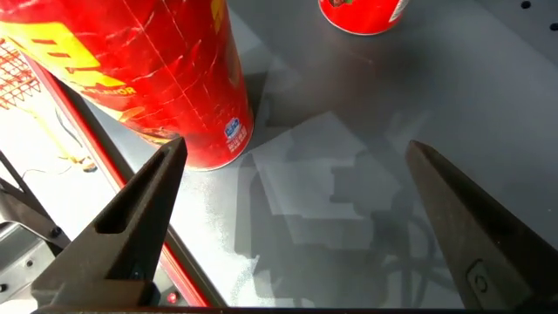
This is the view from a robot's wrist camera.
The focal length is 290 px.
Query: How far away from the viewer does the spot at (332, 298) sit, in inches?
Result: 7.2 in
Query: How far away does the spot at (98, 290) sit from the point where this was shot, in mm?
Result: 60 mm
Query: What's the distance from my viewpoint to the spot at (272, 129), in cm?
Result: 21.6 cm
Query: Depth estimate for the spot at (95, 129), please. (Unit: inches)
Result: 8.4 in
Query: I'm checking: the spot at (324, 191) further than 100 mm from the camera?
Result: yes
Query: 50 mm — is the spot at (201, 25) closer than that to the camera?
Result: no
